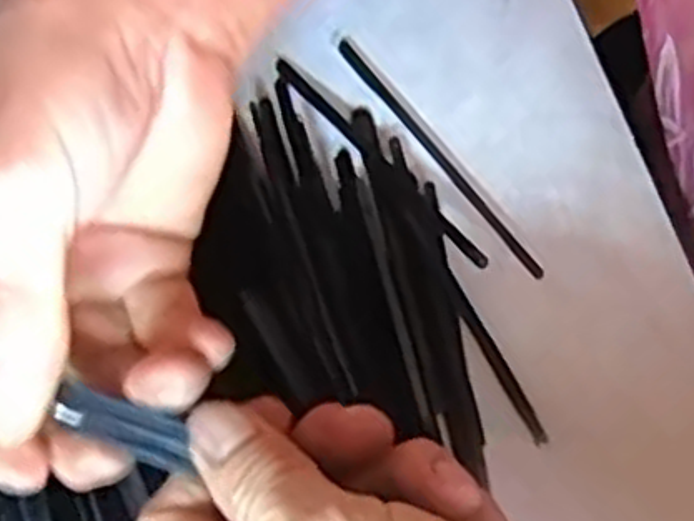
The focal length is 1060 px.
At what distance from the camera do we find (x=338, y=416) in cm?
24.4

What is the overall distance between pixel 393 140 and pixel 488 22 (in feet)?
0.165

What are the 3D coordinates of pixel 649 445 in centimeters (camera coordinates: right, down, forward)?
(8.8, 5.3, 29.5)

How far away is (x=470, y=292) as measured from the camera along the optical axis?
12.47 inches

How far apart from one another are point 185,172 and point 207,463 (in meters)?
0.079

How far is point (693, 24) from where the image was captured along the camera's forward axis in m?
0.272

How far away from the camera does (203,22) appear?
0.268m

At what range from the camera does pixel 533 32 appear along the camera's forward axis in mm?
339

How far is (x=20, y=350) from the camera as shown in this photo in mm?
239

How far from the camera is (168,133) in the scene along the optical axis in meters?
0.269

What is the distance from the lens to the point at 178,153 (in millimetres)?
273

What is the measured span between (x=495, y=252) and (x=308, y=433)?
10.2cm

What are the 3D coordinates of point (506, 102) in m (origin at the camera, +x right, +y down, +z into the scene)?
(0.051, -0.049, 0.334)

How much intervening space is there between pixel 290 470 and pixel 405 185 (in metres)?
0.134

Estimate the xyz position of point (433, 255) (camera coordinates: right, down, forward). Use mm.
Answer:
(27, -1, 323)

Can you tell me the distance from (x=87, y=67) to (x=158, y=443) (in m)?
0.083

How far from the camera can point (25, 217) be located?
0.786 ft
